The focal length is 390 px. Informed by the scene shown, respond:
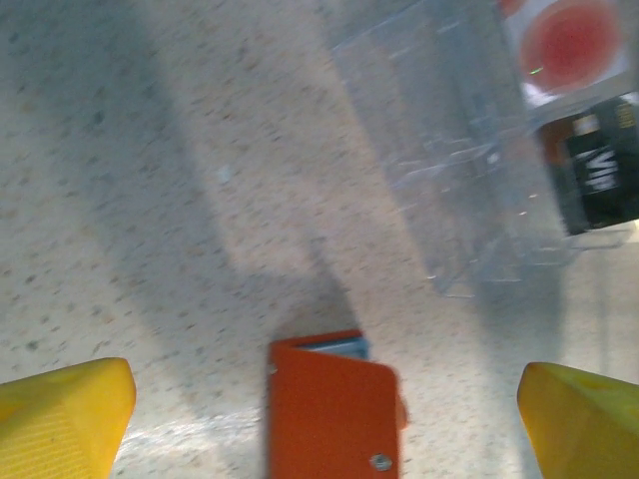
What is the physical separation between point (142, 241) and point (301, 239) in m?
0.090

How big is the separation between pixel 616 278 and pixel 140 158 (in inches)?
22.20

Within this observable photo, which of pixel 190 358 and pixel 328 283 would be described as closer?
pixel 190 358

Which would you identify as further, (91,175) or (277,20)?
(277,20)

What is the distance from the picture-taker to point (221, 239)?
0.211 metres

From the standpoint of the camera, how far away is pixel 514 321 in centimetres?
36.7

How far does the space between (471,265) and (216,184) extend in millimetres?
227

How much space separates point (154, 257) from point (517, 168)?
0.824 ft

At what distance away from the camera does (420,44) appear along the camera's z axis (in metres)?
0.289

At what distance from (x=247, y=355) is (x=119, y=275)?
3.21 inches

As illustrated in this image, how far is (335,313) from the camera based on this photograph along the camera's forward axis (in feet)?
0.833

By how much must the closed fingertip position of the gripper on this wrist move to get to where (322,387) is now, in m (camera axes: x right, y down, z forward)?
(0.001, 0.047, 0.118)

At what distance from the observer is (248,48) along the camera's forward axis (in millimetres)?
218

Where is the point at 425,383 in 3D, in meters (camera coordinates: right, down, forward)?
(0.083, 0.113, 0.301)

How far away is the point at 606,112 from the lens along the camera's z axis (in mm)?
239

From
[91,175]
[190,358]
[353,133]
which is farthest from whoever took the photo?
[353,133]

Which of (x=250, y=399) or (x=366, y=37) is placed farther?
(x=366, y=37)

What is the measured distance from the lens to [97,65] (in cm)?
17.8

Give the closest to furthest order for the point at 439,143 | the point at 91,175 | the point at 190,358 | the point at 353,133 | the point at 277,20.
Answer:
the point at 91,175
the point at 190,358
the point at 277,20
the point at 353,133
the point at 439,143

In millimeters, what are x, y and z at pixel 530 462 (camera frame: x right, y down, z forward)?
(213, 225, 387)

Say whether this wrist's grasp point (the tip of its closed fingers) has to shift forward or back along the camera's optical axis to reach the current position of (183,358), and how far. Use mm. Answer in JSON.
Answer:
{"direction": "forward", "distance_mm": 108}

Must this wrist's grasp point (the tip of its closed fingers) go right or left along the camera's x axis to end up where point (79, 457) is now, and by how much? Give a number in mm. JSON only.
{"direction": "left", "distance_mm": 48}

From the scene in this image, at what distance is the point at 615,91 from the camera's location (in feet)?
0.765

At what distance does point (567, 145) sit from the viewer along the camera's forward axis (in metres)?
0.255

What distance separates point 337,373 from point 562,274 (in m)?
0.329

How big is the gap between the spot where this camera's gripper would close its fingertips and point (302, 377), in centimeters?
13.2

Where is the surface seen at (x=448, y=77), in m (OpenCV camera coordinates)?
(0.101, -0.127, 0.302)
